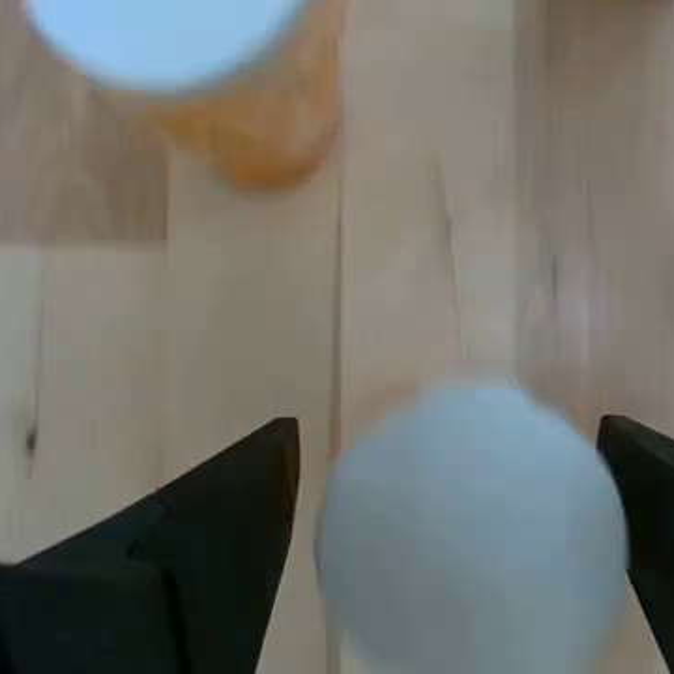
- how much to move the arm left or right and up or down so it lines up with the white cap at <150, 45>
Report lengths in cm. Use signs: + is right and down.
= (-4.4, -6.5)
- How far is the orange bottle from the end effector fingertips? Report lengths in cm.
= 7.1
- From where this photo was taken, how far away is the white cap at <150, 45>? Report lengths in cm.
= 8.4
